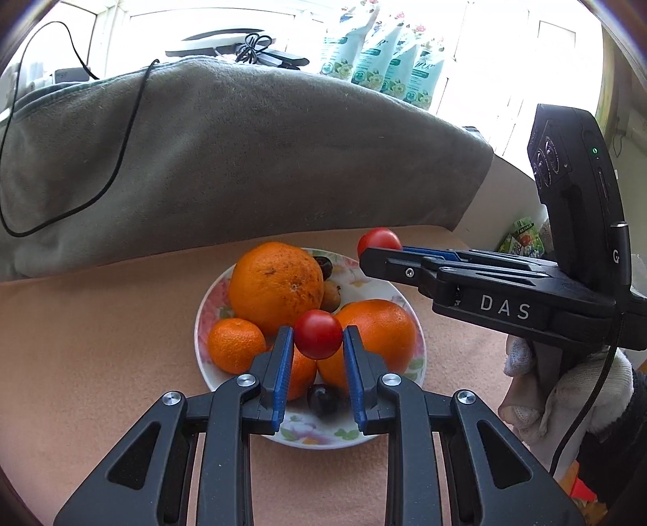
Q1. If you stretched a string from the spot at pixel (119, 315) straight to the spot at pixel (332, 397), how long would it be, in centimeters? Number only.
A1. 19.3

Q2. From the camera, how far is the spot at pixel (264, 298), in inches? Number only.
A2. 6.2

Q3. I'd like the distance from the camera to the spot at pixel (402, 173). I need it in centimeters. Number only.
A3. 28.6

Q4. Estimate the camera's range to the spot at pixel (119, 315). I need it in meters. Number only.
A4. 0.167

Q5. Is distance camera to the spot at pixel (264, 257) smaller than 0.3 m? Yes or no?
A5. Yes.

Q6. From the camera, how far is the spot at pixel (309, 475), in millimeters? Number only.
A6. 121

